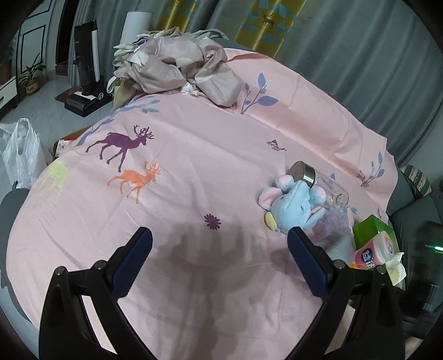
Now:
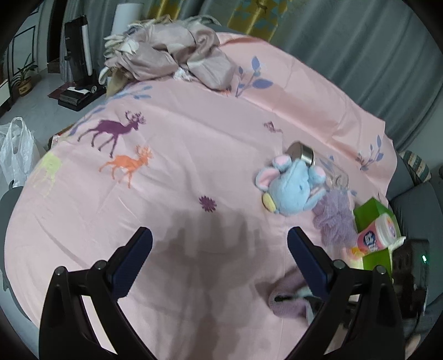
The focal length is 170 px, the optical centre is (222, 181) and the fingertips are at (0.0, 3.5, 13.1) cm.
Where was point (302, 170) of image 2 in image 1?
[304, 191]
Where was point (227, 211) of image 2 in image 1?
[229, 228]
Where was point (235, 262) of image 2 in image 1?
[236, 275]
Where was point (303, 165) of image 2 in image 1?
[305, 186]
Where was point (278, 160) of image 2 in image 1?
[281, 180]
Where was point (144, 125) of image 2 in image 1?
[151, 140]
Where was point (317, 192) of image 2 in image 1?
[317, 212]
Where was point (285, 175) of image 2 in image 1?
[288, 195]
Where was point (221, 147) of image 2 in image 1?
[226, 166]
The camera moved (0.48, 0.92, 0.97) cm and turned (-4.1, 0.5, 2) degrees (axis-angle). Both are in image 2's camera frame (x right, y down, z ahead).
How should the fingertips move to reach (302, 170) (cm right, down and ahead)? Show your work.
Same point in image 1: (304, 191)
Lens distortion: small
Corrected for the turn = (304, 191) rotated by (4.1, -0.5, -2) degrees = (302, 176)
Shift in y = 176 - 170 = 6 px, too small to triangulate
Depth by eye ≈ 21.5 cm
Right of the camera ≈ 11.0 cm
Down from the camera ≈ -1.4 cm
From the fingertips = (right, down, depth) - fingertips = (11.0, -1.4, 21.5) - (0.0, 3.5, 13.1) = (11.0, -4.9, 8.4) cm
If I closed now, would that point be between the fingertips? no
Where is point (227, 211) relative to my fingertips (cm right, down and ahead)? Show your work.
Same point in image 1: (229, 228)
Lens distortion: small
Corrected for the turn = (229, 228) rotated by (4.1, -0.5, -2) degrees = (229, 215)
Shift in y = 215 - 211 = 4 px, too small to triangulate
Depth by eye ≈ 22.2 cm
Right of the camera ≈ 0.6 cm
Down from the camera ≈ 4.1 cm
From the fingertips = (right, down, depth) - fingertips = (0.6, 4.1, 22.2) - (0.0, 3.5, 13.1) = (0.6, 0.6, 9.1) cm
If I closed now, would that point be between the fingertips? no
